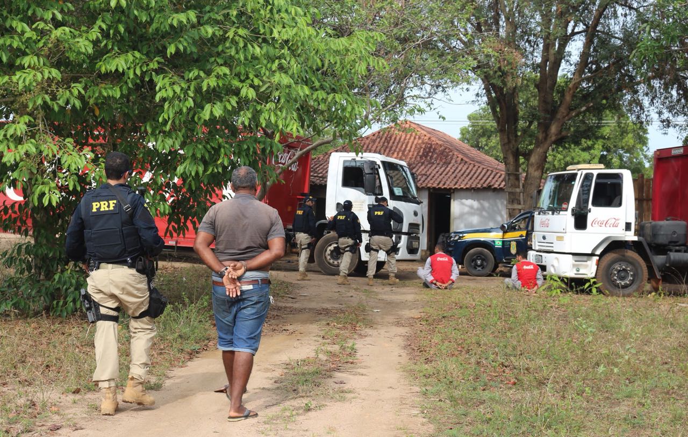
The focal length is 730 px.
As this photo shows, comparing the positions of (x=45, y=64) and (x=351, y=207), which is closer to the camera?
(x=45, y=64)

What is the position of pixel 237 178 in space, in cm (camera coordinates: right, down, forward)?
(-78, -30, 533)

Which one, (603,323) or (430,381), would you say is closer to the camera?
(430,381)

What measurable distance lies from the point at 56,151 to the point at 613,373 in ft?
19.2

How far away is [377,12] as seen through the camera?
16.2 metres

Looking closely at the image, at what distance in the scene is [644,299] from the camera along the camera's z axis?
12.6 meters

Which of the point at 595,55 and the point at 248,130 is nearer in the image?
the point at 248,130

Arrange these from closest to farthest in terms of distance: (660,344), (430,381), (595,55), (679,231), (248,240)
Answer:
1. (248,240)
2. (430,381)
3. (660,344)
4. (679,231)
5. (595,55)

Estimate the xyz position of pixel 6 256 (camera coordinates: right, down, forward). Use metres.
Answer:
(-4.14, 0.47, 8.89)

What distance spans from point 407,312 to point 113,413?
6.55 m

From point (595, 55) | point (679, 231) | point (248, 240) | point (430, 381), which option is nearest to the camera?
point (248, 240)

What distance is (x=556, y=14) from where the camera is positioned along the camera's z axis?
19984 millimetres

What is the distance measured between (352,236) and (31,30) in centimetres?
901

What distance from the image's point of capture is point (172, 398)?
586 centimetres

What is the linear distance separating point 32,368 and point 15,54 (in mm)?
3515

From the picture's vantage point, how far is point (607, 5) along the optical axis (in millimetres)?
19969

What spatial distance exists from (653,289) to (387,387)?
9.50 meters

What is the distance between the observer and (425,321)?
10.2 meters

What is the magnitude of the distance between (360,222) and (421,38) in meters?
4.80

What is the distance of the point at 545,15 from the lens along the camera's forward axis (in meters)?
20.0

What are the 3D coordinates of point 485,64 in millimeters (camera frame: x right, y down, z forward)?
(4038, -4399, 20781)

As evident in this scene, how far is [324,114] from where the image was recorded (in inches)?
368

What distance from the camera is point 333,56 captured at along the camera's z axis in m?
9.02
